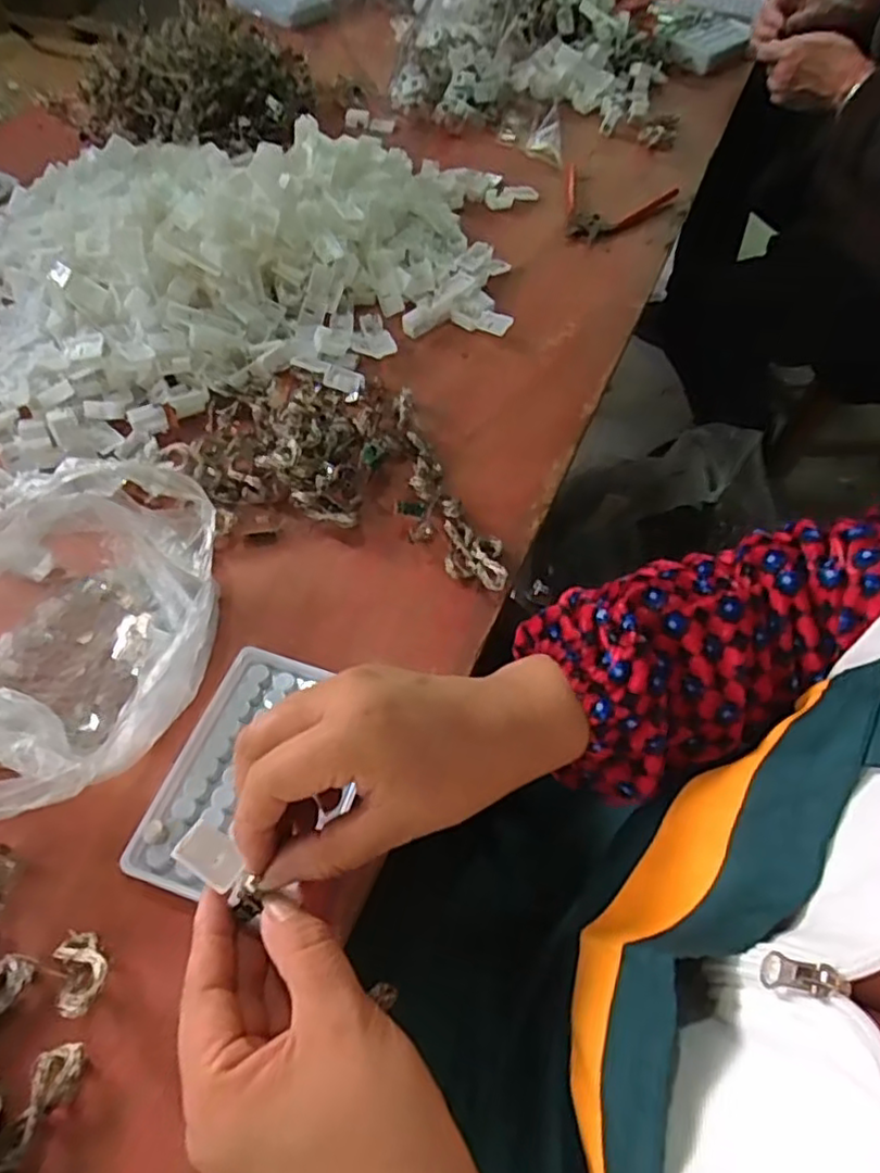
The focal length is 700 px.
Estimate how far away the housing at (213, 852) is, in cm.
28.6
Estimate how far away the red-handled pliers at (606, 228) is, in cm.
71.5
